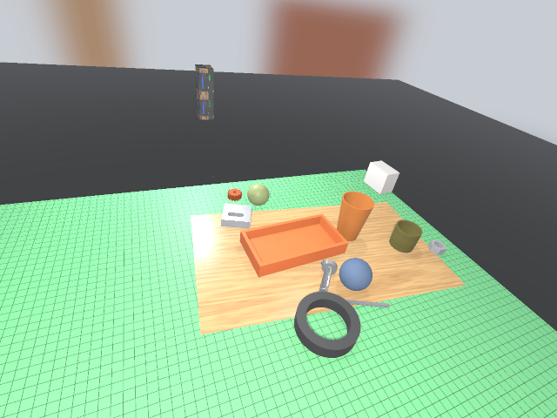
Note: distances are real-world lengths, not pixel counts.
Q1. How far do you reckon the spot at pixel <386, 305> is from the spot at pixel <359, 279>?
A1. 7.6 cm

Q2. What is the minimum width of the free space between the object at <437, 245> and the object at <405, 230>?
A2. 3.9 cm

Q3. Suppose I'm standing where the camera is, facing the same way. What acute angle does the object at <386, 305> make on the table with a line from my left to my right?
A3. 1°

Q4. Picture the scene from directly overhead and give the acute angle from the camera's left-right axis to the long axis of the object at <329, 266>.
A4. 71°

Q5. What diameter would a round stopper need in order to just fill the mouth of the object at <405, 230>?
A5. 5.3 cm

